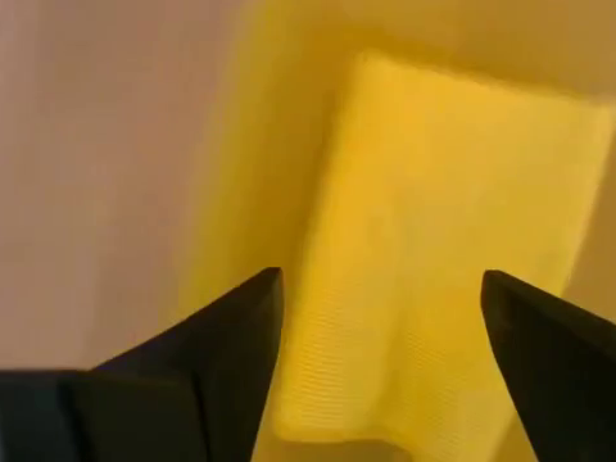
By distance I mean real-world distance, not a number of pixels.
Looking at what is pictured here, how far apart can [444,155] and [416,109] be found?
25 millimetres

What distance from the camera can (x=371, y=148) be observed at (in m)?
0.19

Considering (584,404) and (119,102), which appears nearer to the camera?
(584,404)

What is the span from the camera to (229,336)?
0.248 ft

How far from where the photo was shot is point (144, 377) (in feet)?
0.19

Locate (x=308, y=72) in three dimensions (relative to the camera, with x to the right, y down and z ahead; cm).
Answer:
(0.1, -7.5, 19.6)

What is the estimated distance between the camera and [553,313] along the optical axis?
0.08m

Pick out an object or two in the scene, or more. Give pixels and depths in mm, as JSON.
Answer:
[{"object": "folded yellow towel", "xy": [444, 244], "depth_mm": 184}]

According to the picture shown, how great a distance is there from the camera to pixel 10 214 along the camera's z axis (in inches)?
7.17

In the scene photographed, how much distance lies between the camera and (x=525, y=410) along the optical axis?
0.271 feet

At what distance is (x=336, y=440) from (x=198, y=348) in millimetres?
132

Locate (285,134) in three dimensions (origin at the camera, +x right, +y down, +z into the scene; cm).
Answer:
(-1.0, -4.5, 19.4)

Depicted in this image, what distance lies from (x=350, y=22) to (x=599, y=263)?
0.18 m

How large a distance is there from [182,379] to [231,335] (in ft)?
0.05

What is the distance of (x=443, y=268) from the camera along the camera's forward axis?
183mm

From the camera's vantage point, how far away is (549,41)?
207 mm

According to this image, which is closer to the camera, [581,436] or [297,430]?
[581,436]

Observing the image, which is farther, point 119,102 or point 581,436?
point 119,102
